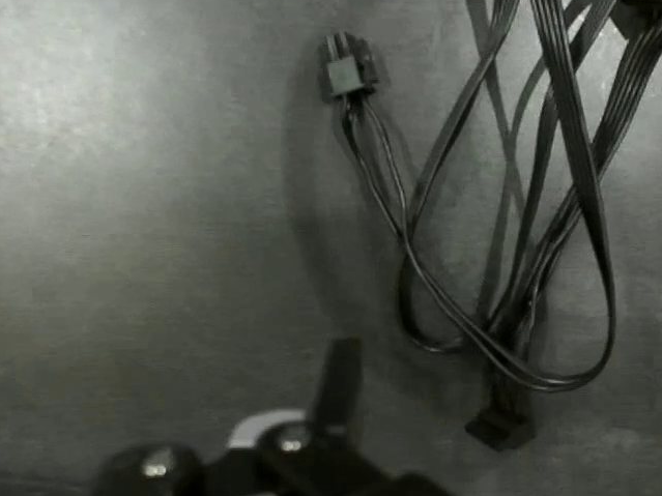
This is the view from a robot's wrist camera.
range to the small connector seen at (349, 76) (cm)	26.1
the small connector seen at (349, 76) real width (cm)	1.9
